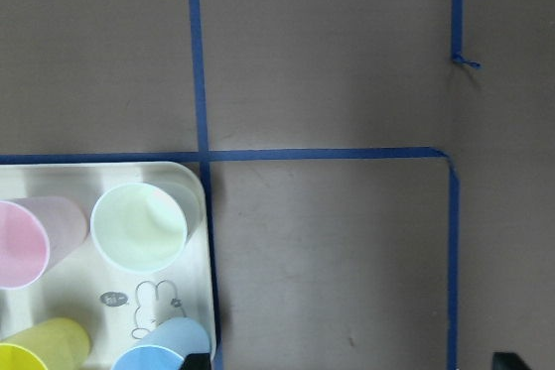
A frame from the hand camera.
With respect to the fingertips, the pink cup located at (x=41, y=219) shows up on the left side of the frame.
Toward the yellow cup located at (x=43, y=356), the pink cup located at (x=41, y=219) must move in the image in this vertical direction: down.
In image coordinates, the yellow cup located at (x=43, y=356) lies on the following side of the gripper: left.
